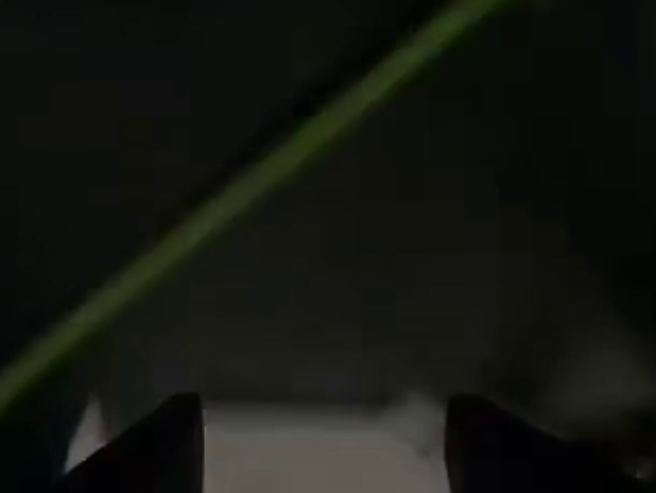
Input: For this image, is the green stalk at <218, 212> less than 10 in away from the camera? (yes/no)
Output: Yes
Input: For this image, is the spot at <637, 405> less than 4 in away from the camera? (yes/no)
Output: No
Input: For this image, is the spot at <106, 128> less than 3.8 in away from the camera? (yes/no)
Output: No
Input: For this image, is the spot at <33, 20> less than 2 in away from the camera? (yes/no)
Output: No
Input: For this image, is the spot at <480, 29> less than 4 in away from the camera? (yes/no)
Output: No
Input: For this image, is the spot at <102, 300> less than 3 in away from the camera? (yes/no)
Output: No
